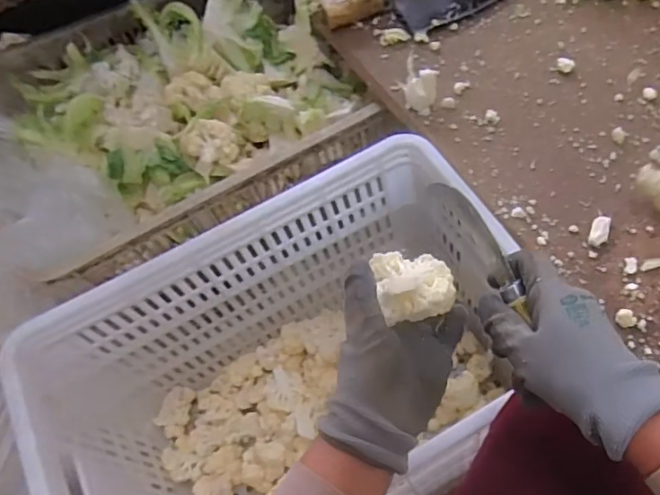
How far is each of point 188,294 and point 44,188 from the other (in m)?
0.19

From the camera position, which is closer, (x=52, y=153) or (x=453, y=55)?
(x=453, y=55)

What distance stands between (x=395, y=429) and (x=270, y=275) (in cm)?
40.4

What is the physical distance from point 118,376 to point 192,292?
0.15 meters

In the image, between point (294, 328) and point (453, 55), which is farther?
point (294, 328)

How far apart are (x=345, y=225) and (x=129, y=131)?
0.28 metres

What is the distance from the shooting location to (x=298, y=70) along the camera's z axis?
822 millimetres

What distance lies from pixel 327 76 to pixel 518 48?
278 mm

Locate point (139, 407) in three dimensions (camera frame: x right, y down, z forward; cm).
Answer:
(-25.1, 22.0, 74.1)

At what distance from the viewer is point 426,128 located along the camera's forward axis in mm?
660

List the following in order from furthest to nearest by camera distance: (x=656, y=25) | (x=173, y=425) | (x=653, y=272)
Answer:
1. (x=173, y=425)
2. (x=656, y=25)
3. (x=653, y=272)

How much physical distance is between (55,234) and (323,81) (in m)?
0.41

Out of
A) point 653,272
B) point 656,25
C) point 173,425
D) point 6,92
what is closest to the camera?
point 653,272

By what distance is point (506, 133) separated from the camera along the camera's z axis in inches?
24.95

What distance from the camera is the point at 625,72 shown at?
639 mm

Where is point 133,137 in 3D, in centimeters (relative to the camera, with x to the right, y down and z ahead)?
(-23.2, -12.7, 72.5)

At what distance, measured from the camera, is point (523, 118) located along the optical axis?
64.0 centimetres

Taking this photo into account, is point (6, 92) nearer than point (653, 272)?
No

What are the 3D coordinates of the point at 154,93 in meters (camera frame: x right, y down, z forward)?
(-0.231, -0.203, 0.817)

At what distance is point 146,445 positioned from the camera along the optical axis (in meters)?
0.73

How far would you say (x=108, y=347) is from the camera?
2.178ft

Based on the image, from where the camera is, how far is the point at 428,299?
1.179 feet

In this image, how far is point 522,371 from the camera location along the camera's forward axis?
30.3 cm
